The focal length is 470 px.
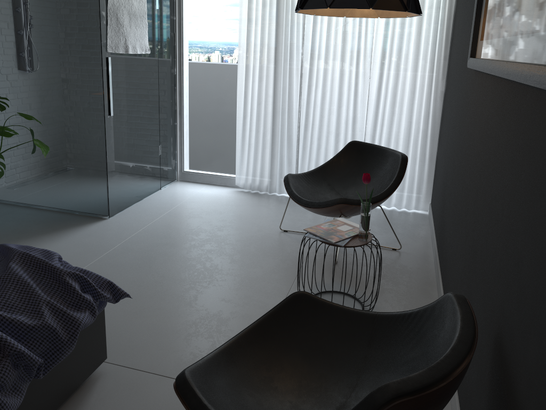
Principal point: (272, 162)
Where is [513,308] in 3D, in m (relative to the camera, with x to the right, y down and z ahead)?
(0.61, 0.37, 1.20)

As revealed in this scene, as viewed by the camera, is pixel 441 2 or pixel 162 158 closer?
pixel 441 2

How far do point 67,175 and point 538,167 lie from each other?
3.54m

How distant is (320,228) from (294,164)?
1.93 m

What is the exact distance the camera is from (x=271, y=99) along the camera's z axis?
14.5 feet

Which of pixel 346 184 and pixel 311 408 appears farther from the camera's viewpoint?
pixel 346 184

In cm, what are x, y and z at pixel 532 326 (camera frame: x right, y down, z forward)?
(57, 36, 104)

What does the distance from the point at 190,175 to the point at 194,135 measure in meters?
0.42

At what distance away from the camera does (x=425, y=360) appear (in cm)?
143

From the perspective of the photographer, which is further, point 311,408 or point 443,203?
point 443,203

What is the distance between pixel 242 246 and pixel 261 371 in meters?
1.76

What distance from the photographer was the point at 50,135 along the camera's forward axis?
12.4ft

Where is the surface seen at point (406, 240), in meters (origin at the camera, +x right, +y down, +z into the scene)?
(1.02, 0.59, 3.60)

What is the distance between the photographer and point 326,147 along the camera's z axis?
432 cm

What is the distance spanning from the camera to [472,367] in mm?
1633

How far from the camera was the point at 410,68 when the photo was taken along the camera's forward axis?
13.2ft

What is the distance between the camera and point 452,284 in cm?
233

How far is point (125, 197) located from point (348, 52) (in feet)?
7.53

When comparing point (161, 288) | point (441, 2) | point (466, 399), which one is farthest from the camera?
point (441, 2)

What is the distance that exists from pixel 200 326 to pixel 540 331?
1.77 metres

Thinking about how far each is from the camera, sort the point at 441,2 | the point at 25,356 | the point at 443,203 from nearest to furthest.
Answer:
the point at 25,356
the point at 443,203
the point at 441,2

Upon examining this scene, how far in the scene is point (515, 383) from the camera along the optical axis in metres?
1.12

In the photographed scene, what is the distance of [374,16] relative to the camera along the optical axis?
8.22 ft
